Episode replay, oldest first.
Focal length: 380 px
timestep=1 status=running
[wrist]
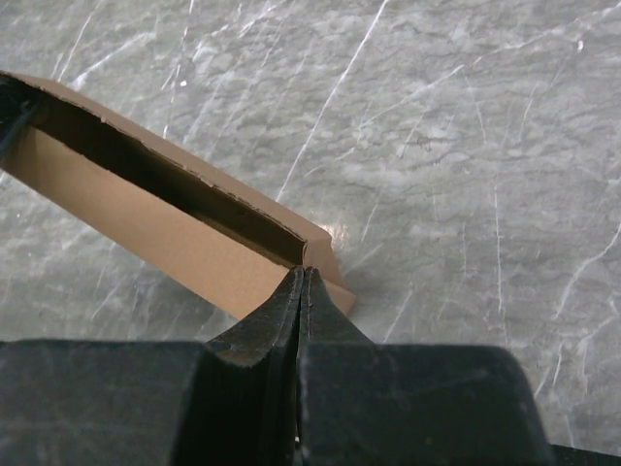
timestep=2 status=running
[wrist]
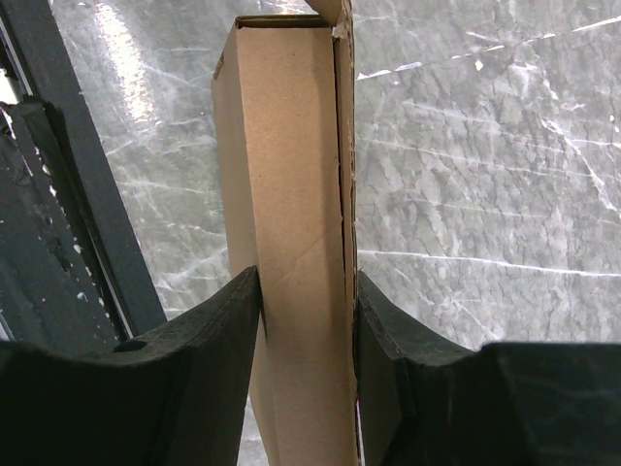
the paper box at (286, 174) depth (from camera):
12cm
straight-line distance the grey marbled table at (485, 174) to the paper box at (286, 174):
21cm
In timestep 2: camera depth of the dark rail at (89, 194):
24cm
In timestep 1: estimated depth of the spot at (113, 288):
33cm
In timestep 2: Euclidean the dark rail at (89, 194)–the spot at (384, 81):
21cm
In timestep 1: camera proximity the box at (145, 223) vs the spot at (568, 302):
The box at (145, 223)
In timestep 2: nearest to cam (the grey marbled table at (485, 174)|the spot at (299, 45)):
The spot at (299, 45)
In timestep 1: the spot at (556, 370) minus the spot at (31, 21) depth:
-18cm
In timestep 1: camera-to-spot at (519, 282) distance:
26cm
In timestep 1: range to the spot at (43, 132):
20cm
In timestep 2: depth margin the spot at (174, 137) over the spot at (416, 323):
15cm
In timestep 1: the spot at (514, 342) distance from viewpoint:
25cm
